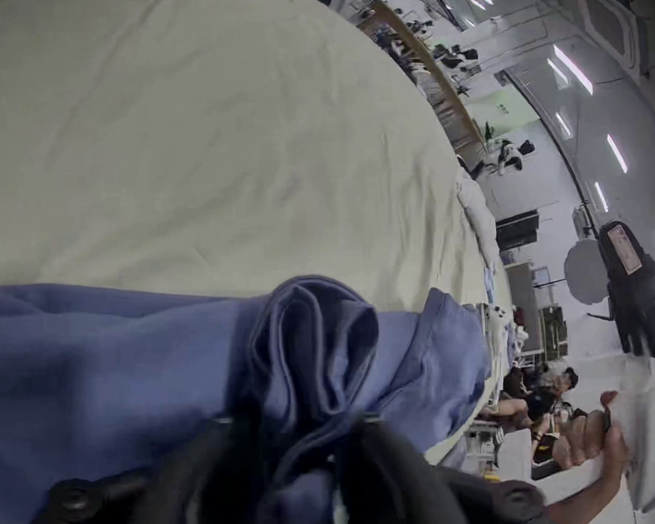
Q1. Which of pixel <480, 109> and pixel <480, 426> is at the front, depth-wise?
A1. pixel <480, 426>

Q2. Depth-wise, which is further back, pixel <83, 256> or pixel <477, 305>?
A2. pixel <477, 305>

Q3. how far away is pixel <509, 289> from the camera in this shot
I need it in mm.
A3. 2808 mm

Q4. If you measured straight from pixel <494, 302> to pixel <480, 426> with a ruler, what would you get, in mm?
A4. 1666 mm

